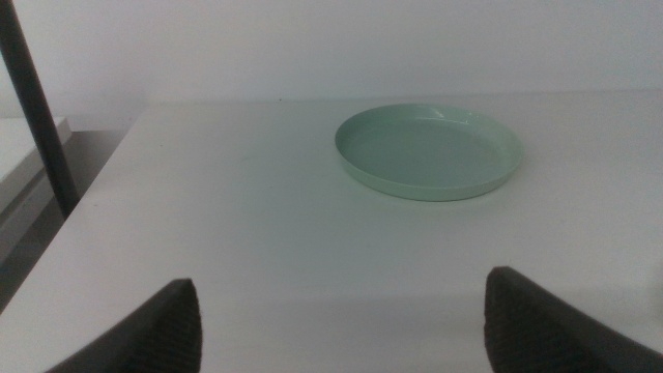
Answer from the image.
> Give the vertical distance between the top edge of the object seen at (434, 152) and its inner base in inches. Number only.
0.6
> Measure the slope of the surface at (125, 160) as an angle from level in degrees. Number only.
0
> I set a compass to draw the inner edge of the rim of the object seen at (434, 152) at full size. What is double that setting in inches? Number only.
7.3
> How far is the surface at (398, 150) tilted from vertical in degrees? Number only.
89
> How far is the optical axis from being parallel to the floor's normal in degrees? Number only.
58
